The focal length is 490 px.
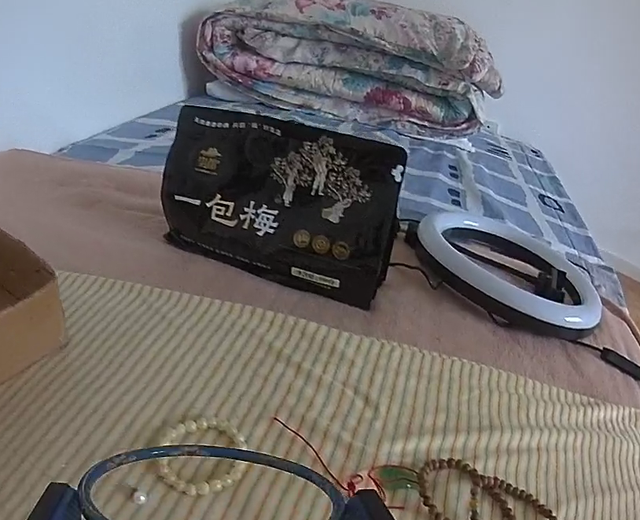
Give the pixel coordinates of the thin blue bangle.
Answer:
(212, 504)

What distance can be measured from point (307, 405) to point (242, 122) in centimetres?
27.9

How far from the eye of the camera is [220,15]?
42.99 inches

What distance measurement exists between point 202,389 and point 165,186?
240mm

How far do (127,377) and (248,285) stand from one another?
0.532 feet

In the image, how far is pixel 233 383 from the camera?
0.342 m

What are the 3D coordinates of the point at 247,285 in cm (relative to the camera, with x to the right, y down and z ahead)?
(-6.9, 2.5, 45.9)

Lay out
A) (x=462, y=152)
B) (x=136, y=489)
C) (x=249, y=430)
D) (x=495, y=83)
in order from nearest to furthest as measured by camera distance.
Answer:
(x=136, y=489) → (x=249, y=430) → (x=495, y=83) → (x=462, y=152)

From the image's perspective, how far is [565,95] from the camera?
1.420 m

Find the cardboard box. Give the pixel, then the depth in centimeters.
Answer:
(16, 330), 28.9 centimeters

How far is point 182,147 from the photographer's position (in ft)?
1.568

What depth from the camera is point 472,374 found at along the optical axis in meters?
0.400

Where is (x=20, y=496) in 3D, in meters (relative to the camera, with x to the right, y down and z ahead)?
(-0.176, 0.138, 0.222)

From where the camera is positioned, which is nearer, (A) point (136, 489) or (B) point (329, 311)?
(A) point (136, 489)

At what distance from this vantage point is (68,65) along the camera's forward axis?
2.561ft

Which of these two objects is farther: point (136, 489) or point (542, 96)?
point (542, 96)

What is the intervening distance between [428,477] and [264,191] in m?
0.298

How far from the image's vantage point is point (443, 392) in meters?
0.375

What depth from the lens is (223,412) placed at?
316 millimetres
